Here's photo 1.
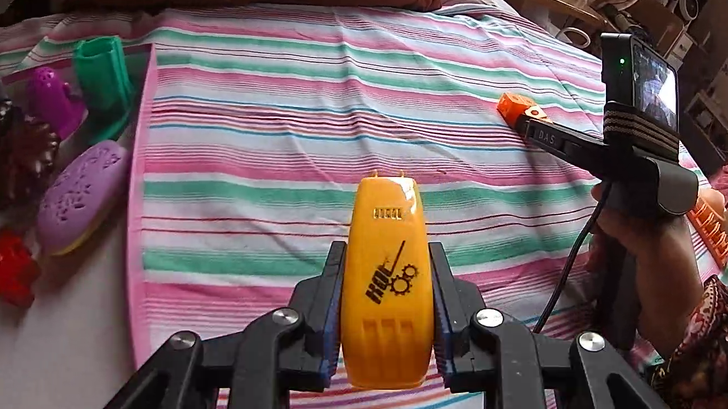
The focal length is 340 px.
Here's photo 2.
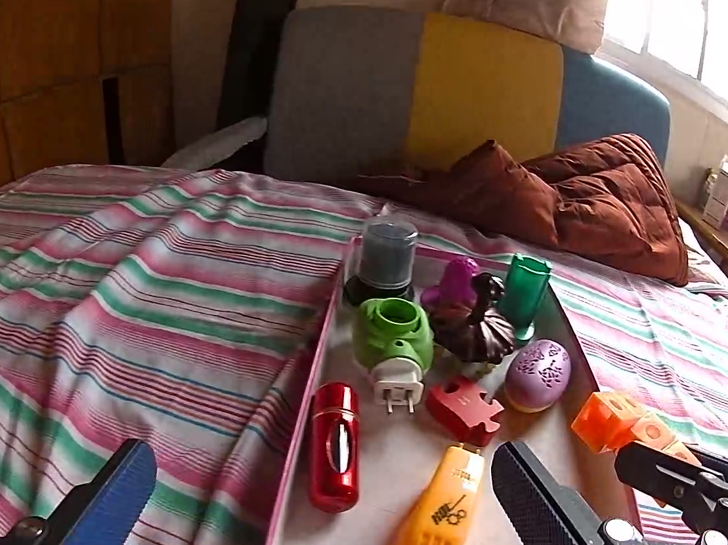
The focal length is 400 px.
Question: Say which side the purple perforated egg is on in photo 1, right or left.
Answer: left

